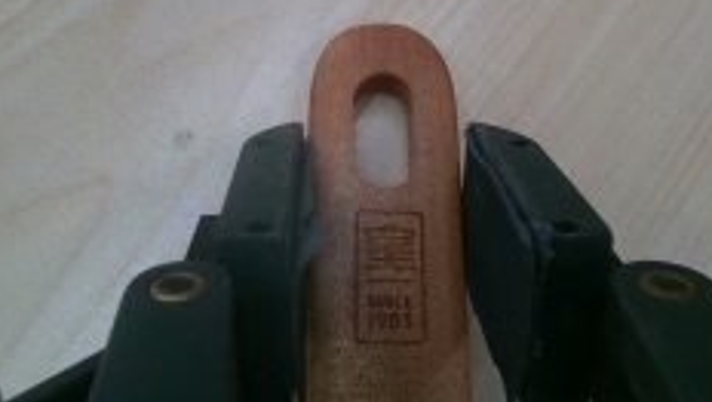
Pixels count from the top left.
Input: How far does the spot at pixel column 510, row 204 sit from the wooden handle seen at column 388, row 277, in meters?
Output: 0.018 meters
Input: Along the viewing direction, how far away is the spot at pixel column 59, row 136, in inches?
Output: 4.4 inches
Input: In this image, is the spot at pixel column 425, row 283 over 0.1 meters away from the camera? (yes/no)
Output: No
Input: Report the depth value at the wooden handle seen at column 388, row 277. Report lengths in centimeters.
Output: 8.6 centimeters
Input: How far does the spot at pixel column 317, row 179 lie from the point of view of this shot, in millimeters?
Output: 91 millimeters
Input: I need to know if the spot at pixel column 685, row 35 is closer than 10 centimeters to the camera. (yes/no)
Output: No
